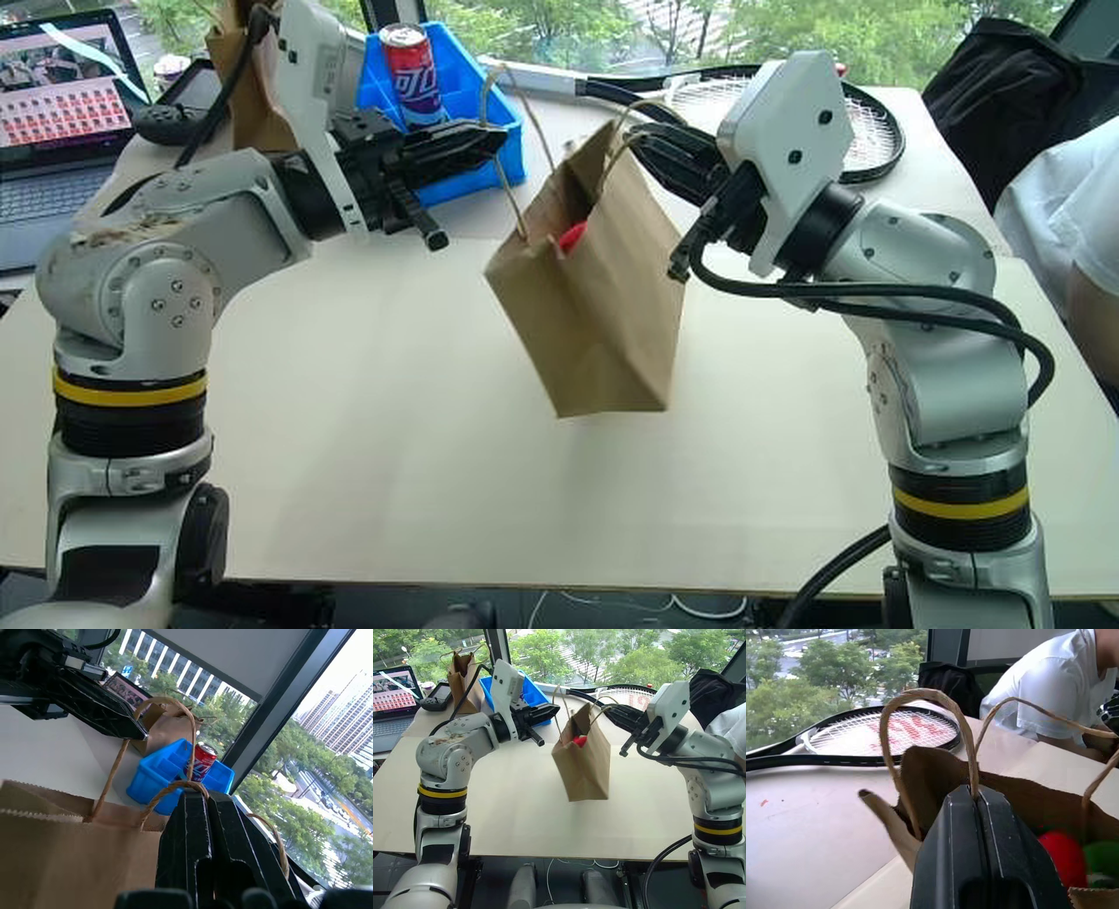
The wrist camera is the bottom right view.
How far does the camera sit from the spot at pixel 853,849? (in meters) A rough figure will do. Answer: 0.36 meters.
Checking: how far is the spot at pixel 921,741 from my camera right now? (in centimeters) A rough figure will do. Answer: 59 centimeters.
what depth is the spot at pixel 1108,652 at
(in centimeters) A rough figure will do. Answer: 76 centimeters.
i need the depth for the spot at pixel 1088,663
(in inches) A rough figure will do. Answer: 30 inches.
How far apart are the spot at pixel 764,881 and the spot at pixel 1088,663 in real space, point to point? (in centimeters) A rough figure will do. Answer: 85 centimeters.
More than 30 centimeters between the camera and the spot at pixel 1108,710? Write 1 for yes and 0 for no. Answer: 0
